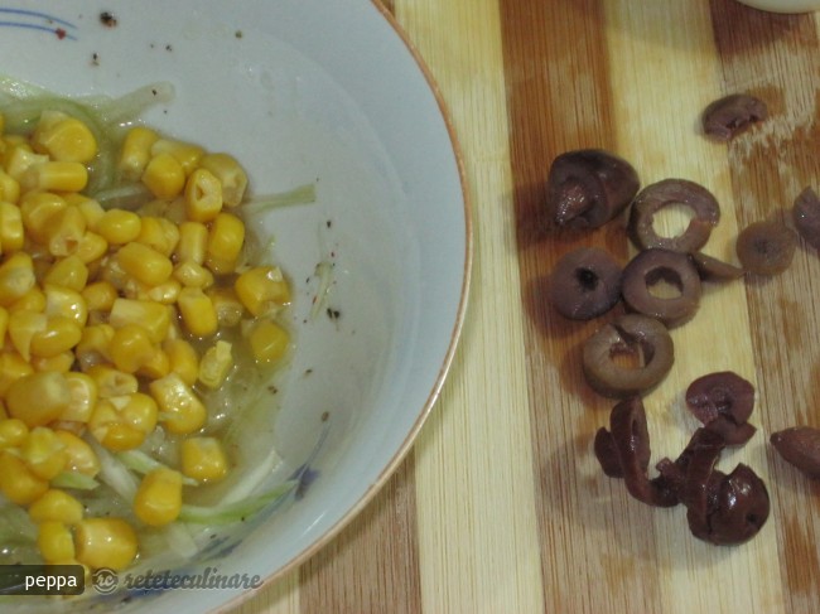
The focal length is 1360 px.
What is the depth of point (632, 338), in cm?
23.2
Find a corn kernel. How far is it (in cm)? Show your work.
Location: (54, 177)
Edges: (20, 178), (87, 175)
Size in the image = √((87 - 20)² + (178 - 175)²) = 67 px
True size ≈ 1.1 cm
Depth = focal length · true size / size in the image = 1360 · 1.1 / 67 = 22.3 cm
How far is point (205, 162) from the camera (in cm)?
23.7
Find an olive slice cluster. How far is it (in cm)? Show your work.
Location: (684, 478)
Edges: (601, 428), (763, 523)
Size in the image = √((763 - 601)² + (523 - 428)²) = 188 px
True size ≈ 3.0 cm
Depth = focal length · true size / size in the image = 1360 · 3.0 / 188 = 21.7 cm
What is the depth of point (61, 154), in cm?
23.5
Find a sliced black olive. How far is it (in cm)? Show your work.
Location: (631, 453)
Edges: (613, 407), (651, 504)
Size in the image = √((651 - 613)² + (504 - 407)²) = 104 px
True size ≈ 1.7 cm
Depth = focal length · true size / size in the image = 1360 · 1.7 / 104 = 22.2 cm
